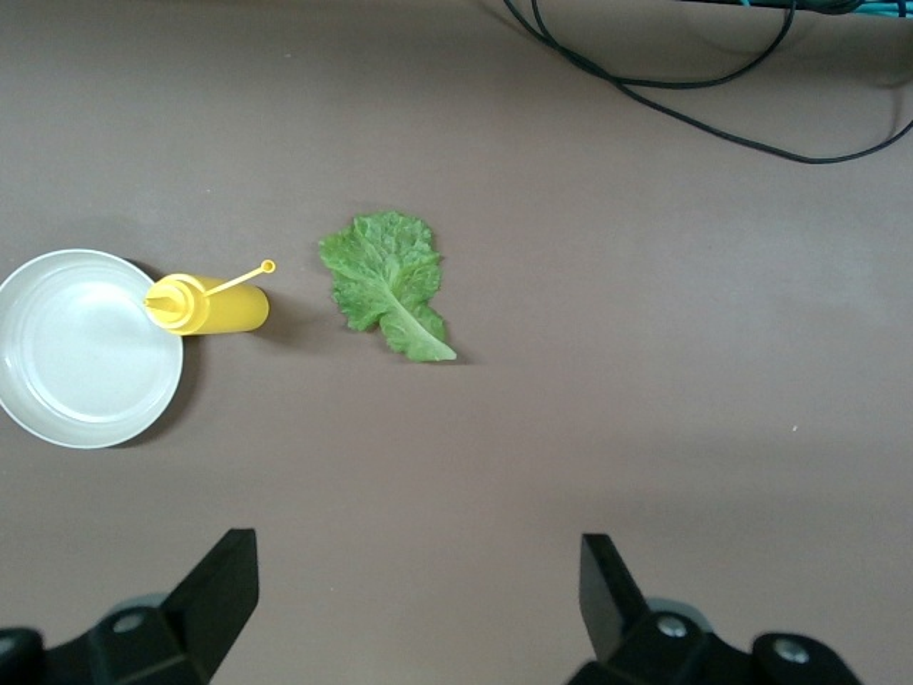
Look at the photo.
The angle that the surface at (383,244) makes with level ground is 10°.
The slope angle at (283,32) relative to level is 0°.
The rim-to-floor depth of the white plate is 15 millimeters.
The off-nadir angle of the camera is 3°.
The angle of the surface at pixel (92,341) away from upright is 89°.
